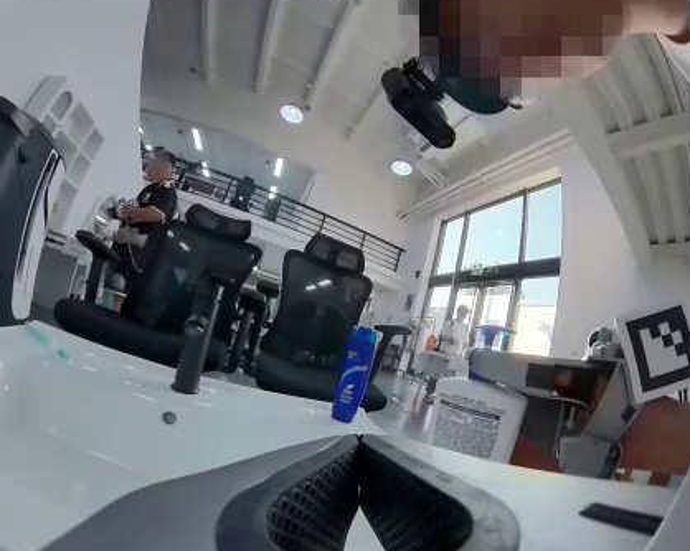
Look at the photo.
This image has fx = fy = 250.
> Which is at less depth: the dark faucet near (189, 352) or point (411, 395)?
dark faucet near (189, 352)
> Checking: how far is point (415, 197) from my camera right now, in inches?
300.6
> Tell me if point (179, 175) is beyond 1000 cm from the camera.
No.
